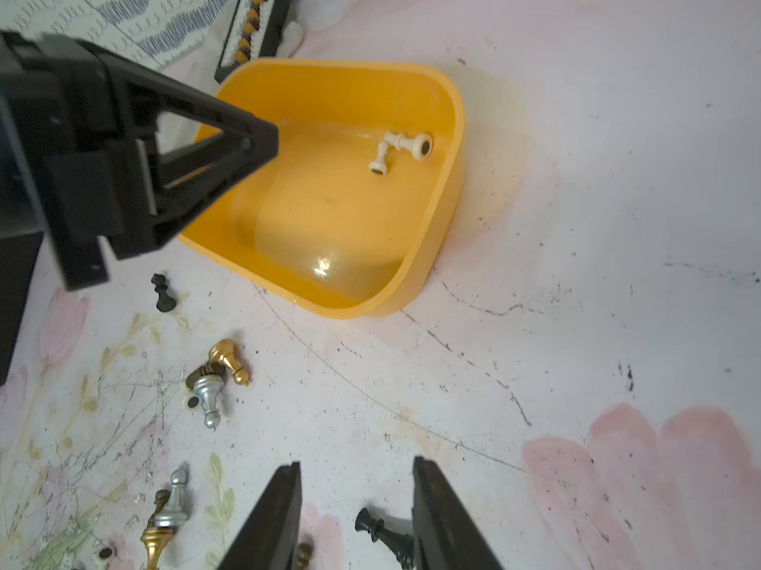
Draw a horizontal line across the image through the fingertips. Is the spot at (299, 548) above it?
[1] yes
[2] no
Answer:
2
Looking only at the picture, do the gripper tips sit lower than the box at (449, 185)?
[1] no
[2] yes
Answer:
2
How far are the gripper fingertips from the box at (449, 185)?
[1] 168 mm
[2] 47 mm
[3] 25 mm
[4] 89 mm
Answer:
1
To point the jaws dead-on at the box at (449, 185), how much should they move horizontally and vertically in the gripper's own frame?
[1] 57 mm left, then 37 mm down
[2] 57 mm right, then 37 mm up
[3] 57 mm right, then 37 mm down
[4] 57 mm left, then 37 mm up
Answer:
2
